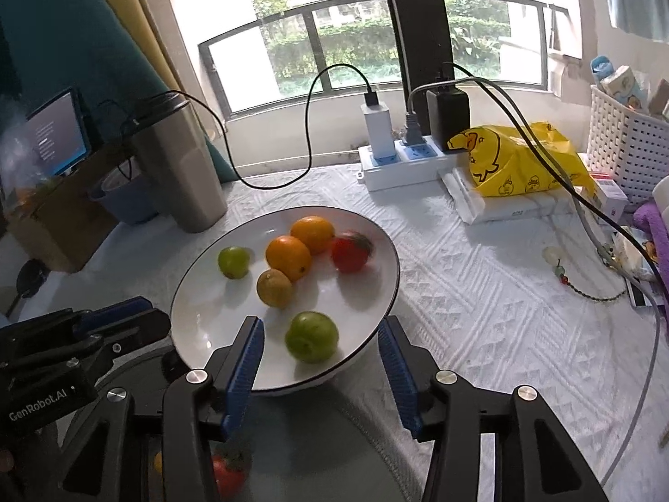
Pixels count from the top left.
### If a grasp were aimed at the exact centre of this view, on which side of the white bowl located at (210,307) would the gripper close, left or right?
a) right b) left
a

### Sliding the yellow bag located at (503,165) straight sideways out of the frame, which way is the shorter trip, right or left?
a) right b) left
a

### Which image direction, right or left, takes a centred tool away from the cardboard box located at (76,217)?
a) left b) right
b

